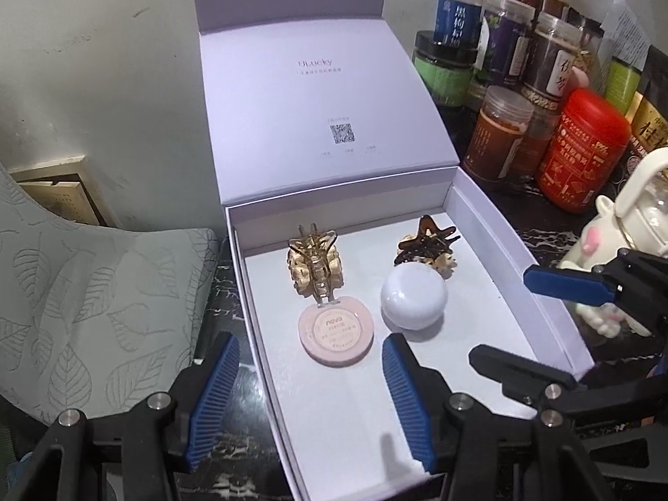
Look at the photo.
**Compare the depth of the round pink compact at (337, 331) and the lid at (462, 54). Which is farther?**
The lid is farther.

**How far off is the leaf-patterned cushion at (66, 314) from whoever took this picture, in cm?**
Maybe 51.1 centimeters.

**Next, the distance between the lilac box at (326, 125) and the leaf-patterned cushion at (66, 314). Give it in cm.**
Around 61.8 centimeters, point to point.

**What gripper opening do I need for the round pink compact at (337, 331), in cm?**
Somewhere near 5.5 centimeters.

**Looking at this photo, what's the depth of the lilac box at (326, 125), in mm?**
About 268 millimeters.

